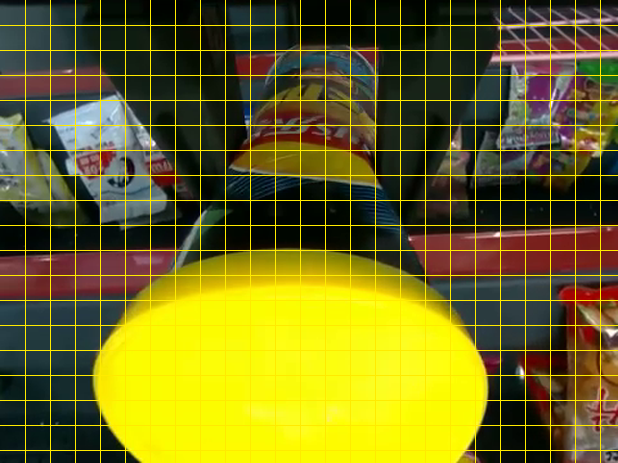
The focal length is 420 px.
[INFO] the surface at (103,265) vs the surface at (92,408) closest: surface at (103,265)
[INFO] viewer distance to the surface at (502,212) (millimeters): 799
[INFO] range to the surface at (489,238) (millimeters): 373
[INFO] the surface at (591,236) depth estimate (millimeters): 366
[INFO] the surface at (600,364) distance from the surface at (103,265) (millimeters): 480
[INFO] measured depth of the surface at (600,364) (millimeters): 377
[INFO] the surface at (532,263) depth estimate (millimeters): 363
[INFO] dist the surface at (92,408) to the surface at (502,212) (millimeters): 769
